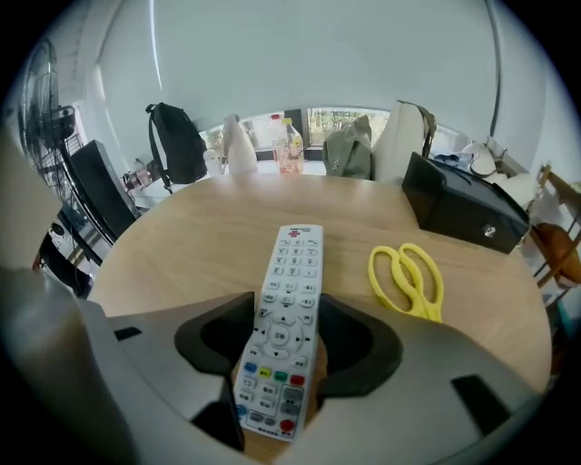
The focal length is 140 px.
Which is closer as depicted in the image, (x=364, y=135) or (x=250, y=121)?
(x=364, y=135)

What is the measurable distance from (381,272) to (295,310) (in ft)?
0.33

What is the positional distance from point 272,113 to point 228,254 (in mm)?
609

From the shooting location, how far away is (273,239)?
18.0cm

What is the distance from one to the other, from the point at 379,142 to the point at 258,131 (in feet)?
2.35

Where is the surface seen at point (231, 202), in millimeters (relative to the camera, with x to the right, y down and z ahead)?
(-120, -54, 267)

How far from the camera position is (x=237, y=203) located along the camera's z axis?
261 mm

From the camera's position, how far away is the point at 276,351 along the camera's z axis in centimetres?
7.5

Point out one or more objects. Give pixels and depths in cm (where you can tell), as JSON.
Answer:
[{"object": "black box", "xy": [458, 208]}, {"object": "white remote control", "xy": [289, 291], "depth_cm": 9.8}]

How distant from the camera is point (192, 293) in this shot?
0.13m

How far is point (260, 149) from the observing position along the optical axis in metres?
0.75

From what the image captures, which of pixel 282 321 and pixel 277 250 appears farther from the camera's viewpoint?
pixel 277 250

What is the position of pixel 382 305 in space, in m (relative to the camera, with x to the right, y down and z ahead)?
(0.087, 0.071, 0.103)

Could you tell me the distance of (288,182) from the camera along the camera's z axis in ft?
1.02

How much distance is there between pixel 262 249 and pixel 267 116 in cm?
63.6

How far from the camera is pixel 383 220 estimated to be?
18.4 centimetres

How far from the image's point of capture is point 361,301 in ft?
0.36

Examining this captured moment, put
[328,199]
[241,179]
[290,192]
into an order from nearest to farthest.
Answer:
[328,199], [290,192], [241,179]
